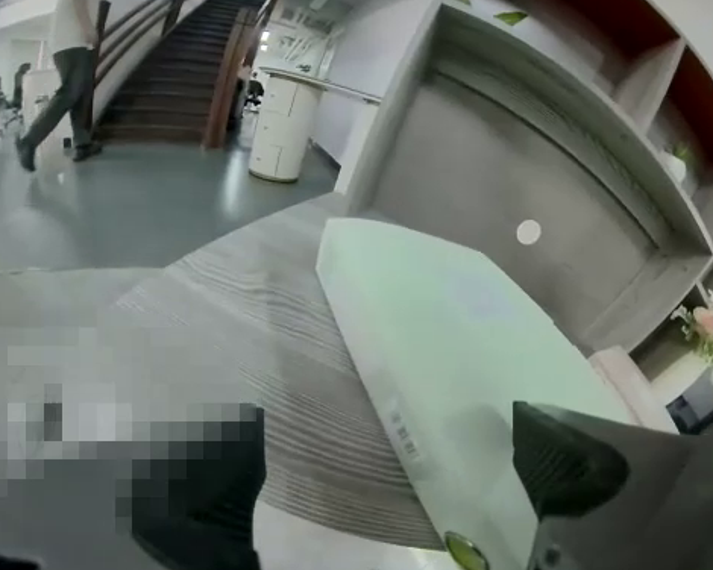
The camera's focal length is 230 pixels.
depth check: pixel (511,232) vs pixel (305,337), which is farther

Pixel (511,232) is the more distant one.

Depth reading at pixel (525,246), in cm?

Approximately 38.3 centimetres.

what is distance of pixel (302,308) to the camera
Use cm.

19.0 centimetres from the camera.

Note to self: check how much farther pixel (310,220) is from the camera than pixel (220,400). Use cm.

Estimated 19.3 centimetres.

What is the true 3D distance from pixel (511,232) to pixel (220,400), in cm?

They're about 49.5 centimetres apart.

Estimate the distance between the camera and pixel (601,291). Use cm.

Around 35.0 centimetres.

Any idea how far pixel (601,291) is from pixel (302,308), in cm?

Estimated: 62.1 centimetres.

